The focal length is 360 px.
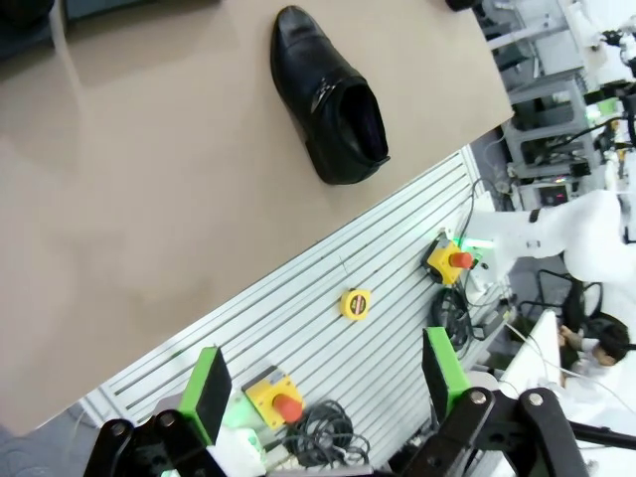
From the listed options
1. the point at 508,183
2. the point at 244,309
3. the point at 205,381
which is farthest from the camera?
the point at 508,183

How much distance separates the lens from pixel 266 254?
459 mm

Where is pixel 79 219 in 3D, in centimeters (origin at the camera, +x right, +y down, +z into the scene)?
(-26.0, -2.8, 33.5)

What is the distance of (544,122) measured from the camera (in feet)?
7.591

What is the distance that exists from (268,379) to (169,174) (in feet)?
1.213

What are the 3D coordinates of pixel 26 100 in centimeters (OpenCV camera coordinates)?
(-33.0, -16.2, 28.8)

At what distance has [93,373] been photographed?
13.35 inches

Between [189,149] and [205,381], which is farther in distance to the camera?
[189,149]

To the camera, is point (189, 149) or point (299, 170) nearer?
point (189, 149)

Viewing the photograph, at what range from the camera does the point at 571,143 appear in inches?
83.28

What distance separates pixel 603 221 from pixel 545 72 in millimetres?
3556

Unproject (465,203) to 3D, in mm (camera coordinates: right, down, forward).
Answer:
(393, -111, 911)

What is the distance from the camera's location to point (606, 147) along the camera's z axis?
1902mm

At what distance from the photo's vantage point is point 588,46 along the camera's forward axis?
5.096 feet

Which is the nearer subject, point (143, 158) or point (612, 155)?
point (143, 158)

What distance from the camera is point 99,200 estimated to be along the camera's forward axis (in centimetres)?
34.7

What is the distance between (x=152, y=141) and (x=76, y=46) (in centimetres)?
16.4

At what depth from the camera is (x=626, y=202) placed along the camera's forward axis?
186.9 cm

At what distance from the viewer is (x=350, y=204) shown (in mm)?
531

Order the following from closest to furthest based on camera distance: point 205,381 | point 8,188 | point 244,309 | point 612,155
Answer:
point 205,381, point 8,188, point 244,309, point 612,155

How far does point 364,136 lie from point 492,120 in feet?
1.615

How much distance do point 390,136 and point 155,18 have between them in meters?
0.404

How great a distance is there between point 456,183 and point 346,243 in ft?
1.286
